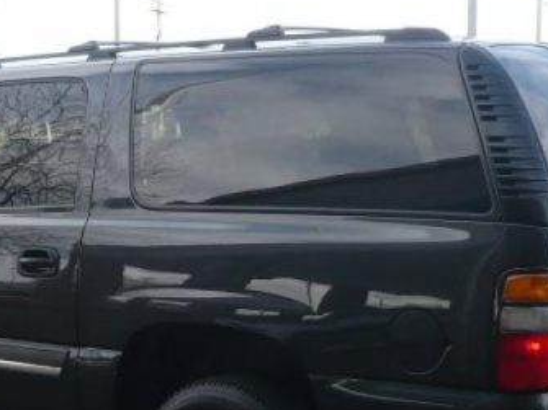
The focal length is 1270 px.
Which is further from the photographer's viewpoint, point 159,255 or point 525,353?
point 159,255

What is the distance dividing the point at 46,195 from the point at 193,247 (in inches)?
34.2

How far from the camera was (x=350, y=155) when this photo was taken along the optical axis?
4.40 meters

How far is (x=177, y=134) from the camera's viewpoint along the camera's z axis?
16.0 feet

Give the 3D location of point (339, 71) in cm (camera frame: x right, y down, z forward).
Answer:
(23, -46, 450)

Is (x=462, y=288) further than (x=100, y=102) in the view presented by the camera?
No

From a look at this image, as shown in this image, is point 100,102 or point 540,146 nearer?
point 540,146

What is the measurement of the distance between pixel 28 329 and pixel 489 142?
2021 mm

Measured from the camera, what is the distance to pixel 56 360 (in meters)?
4.95

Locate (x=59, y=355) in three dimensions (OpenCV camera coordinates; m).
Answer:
(-0.84, 0.59, 4.94)

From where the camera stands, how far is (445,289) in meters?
4.05

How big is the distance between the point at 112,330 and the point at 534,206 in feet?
5.51

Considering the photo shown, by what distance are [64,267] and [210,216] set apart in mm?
679

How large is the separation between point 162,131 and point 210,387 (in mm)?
1023

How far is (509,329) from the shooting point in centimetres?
397

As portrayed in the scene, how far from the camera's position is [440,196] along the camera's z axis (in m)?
4.19

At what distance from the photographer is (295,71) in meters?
4.62

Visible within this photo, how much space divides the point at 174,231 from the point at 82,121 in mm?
755

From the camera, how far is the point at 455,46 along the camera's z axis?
4.33 meters

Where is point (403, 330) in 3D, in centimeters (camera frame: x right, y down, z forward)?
(42, 41, 411)

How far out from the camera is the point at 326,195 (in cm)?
441
